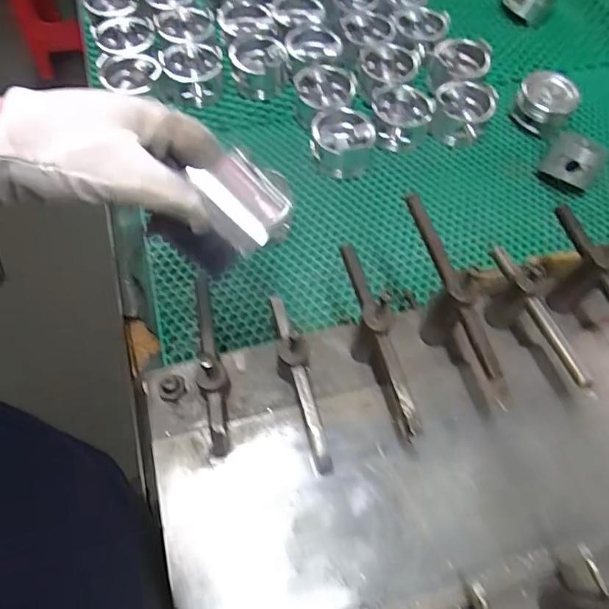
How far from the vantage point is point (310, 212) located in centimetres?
59.3

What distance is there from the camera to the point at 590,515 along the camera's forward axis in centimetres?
32.4

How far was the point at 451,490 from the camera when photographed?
0.322 metres

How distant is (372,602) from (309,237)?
39.3 centimetres

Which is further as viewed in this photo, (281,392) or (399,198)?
(399,198)

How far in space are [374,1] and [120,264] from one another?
574 millimetres

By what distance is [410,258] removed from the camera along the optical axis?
0.569 m

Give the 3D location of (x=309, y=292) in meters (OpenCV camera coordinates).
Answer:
(0.005, -0.014, 0.538)

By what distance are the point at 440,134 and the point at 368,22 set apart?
0.233 meters

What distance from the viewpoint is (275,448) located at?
330mm

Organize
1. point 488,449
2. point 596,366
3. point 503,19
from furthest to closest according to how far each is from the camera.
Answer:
point 503,19 > point 596,366 > point 488,449

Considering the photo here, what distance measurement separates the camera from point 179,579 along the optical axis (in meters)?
0.288

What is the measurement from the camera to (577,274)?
37.5cm

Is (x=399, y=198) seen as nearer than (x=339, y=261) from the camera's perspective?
No

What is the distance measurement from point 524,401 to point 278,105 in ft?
1.715

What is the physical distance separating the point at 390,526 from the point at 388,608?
0.151 feet

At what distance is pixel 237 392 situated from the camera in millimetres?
361

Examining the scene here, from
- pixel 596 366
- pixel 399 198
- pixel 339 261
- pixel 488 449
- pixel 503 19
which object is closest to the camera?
pixel 488 449

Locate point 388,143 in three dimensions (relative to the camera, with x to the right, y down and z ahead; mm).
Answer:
(115, -221, 643)

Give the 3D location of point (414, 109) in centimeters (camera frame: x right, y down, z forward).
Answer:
(15.3, -27.2, 65.5)

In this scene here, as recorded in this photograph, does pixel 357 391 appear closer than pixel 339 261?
Yes

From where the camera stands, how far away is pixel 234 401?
0.358 m

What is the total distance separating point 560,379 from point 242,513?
26.2 cm
